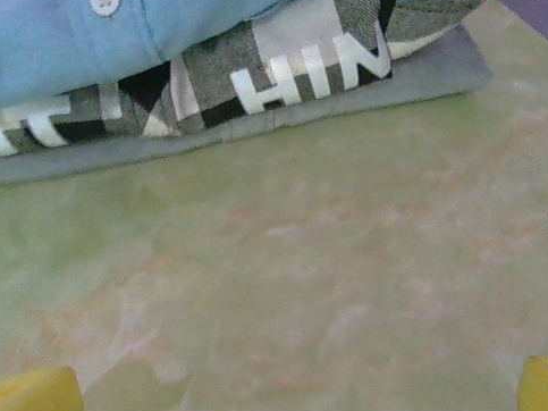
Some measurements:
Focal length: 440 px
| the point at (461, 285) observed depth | 17.9 centimetres |
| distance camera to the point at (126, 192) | 23.4 centimetres |
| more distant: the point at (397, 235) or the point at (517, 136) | the point at (517, 136) |
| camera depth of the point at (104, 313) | 18.9 centimetres |
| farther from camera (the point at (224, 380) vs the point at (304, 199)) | the point at (304, 199) |
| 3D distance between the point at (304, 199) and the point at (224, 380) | 9.3 centimetres |
